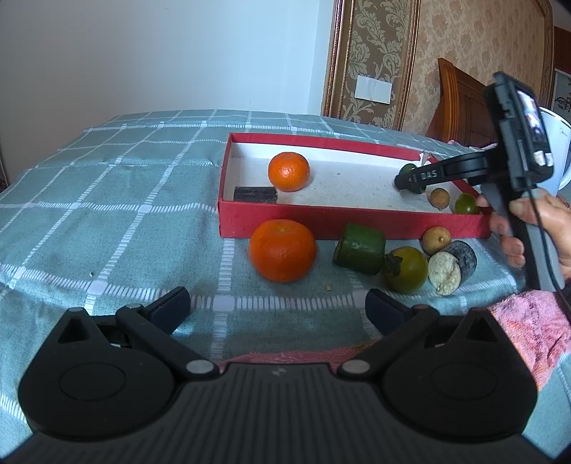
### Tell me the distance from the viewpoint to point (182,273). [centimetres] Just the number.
17.0

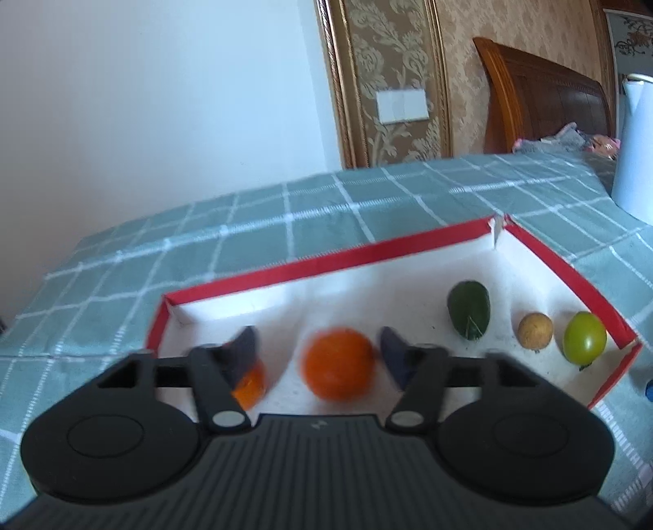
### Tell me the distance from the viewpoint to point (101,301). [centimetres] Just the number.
29.6

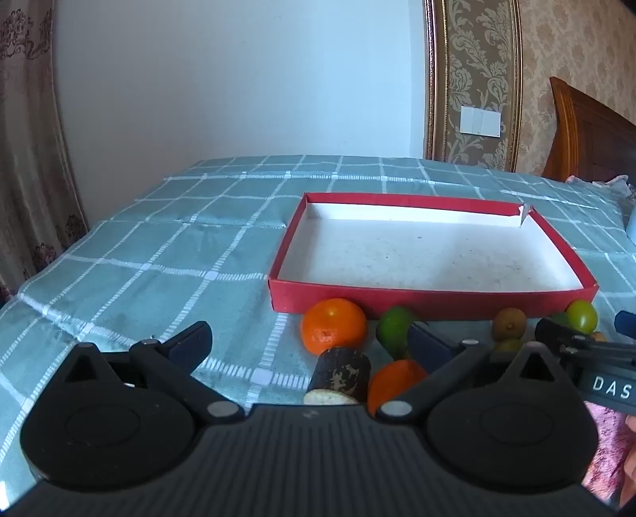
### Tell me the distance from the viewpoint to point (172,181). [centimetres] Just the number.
57.5

